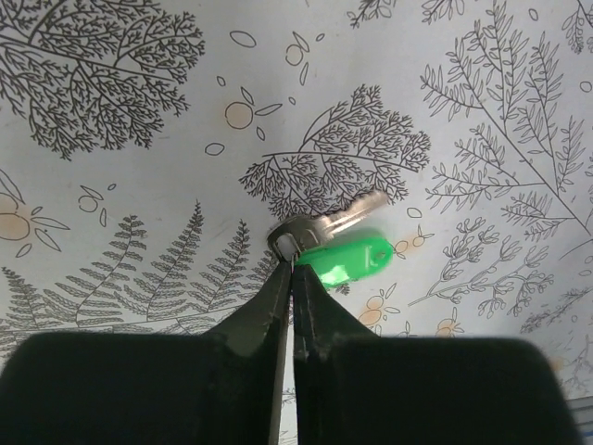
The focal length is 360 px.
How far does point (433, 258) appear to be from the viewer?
0.584ft

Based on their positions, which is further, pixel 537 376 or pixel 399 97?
pixel 399 97

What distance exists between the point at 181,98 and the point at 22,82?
41mm

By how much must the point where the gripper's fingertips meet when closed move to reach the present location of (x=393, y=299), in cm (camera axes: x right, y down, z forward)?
(5.2, 1.9, 3.6)

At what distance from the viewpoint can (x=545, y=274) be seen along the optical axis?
21.4 cm

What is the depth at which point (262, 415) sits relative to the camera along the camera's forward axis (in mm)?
61

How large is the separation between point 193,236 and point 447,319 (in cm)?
15.3

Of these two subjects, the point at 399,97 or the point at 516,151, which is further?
the point at 516,151

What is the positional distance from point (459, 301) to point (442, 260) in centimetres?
3.7

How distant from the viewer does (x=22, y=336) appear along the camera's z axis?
0.14 metres

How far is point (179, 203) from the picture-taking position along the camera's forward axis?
12.6 cm

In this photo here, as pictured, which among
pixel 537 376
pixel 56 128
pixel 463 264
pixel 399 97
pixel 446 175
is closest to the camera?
pixel 537 376

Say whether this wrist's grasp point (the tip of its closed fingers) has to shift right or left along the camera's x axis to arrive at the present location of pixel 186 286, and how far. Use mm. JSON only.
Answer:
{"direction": "left", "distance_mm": 41}

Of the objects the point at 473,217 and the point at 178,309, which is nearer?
the point at 178,309

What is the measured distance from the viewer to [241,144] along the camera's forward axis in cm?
12.3

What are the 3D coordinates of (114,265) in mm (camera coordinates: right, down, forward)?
(-68, 14, 131)

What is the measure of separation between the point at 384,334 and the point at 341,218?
84 millimetres

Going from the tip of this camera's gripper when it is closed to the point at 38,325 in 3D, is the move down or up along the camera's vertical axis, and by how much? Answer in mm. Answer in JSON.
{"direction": "down", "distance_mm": 19}

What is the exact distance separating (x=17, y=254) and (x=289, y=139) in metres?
0.10

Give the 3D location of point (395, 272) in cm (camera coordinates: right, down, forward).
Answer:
(4.7, 2.2, 17.5)

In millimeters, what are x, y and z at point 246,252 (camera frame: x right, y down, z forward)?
(-21, 10, 145)

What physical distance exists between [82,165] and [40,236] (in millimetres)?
30

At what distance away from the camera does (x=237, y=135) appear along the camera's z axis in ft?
0.40

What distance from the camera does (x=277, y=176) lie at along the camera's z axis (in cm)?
13.2

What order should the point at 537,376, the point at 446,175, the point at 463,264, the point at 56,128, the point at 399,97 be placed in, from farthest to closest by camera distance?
1. the point at 463,264
2. the point at 446,175
3. the point at 399,97
4. the point at 56,128
5. the point at 537,376

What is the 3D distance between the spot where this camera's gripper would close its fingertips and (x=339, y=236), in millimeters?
26

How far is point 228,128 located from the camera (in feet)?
0.39
